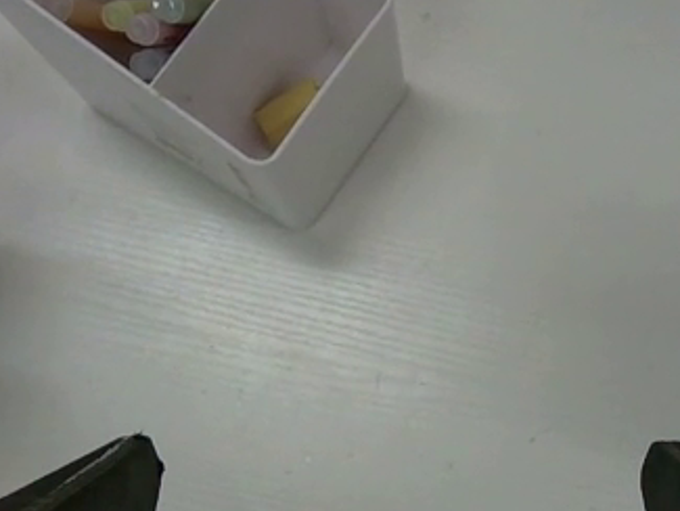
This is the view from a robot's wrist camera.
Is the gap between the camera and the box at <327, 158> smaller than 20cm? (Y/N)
N
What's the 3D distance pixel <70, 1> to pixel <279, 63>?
I'd say 9.4cm.
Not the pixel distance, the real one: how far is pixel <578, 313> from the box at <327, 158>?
Roughly 12.7cm.
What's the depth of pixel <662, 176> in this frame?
Estimated at 36.5cm.
